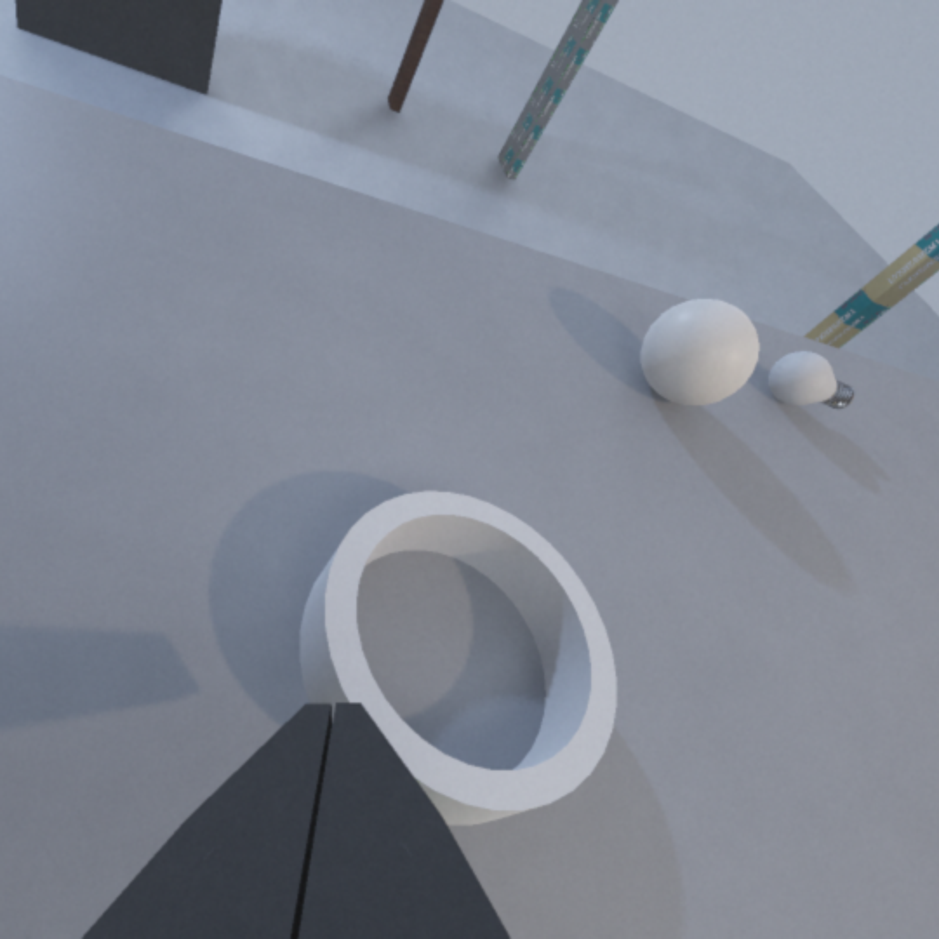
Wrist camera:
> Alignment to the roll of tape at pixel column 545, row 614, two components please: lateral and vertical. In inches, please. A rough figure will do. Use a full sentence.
In its own frame, the gripper should go toward the roll of tape by 3 inches right and 0 inches up.
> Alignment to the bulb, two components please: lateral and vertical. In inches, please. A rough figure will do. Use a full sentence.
In its own frame, the gripper should go toward the bulb by 11 inches right and 4 inches up.
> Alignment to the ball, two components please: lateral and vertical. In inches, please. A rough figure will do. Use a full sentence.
In its own frame, the gripper should go toward the ball by 7 inches right and 4 inches up.
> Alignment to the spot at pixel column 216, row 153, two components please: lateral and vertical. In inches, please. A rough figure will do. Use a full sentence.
In its own frame, the gripper should go toward the spot at pixel column 216, row 153 by 3 inches left and 8 inches up.
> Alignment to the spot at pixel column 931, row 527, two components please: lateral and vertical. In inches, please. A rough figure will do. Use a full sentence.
In its own frame, the gripper should go toward the spot at pixel column 931, row 527 by 14 inches right and 0 inches up.
